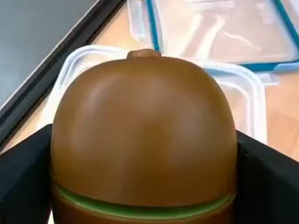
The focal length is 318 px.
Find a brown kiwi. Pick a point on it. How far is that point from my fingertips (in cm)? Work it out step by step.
Where the fingertips would meet: pixel (138, 139), depth: about 11.0 cm
Brown kiwi: pixel (141, 151), depth: about 7.3 cm
Ahead = object depth - fingertip depth = 7.3 - 11.0 = -3.7 cm
Right of the fingertips: about -0.3 cm
Down from the fingertips: about -0.4 cm
Distance = sqrt(ahead^2 + right^2 + down^2) = sqrt((-3.7)^2 + (-0.3)^2 + (-0.4)^2) = 3.7 cm
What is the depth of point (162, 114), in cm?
7.5
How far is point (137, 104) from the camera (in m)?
0.077
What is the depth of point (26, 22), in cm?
168.8
